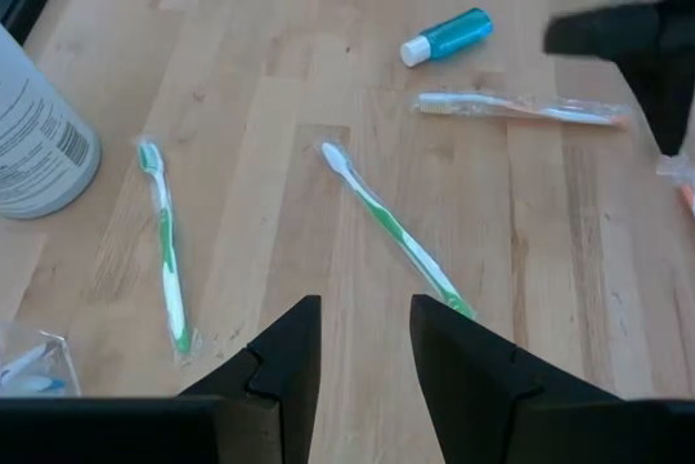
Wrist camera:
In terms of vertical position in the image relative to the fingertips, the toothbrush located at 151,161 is further up.
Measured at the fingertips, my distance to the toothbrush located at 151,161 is 30 cm.
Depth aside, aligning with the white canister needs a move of 22 cm to the left and 2 cm up.
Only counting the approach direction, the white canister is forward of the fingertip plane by 18 cm.
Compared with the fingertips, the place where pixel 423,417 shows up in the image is lower.
